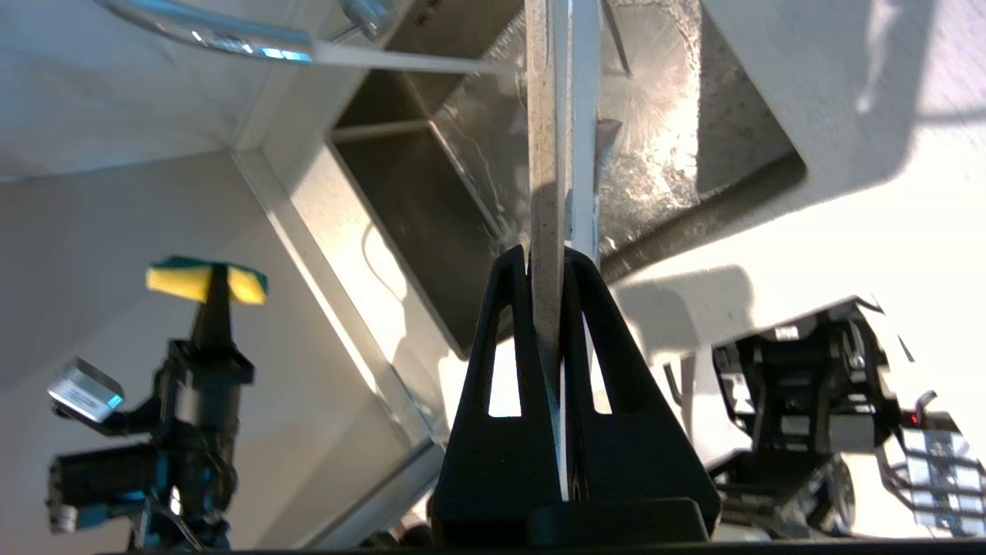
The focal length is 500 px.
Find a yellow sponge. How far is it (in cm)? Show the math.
Pixel: (179, 276)
Endpoints: (204, 301), (209, 261)
Apparent size = √((209 − 204)² + (301 − 261)²) = 40 px
Physical size ≈ 3.8 cm
Depth = focal length × physical size ÷ apparent size = 500 × 3.8 ÷ 40 = 47.5 cm
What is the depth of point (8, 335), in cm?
59.4
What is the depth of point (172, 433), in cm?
43.4
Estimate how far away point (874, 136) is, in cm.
37.7
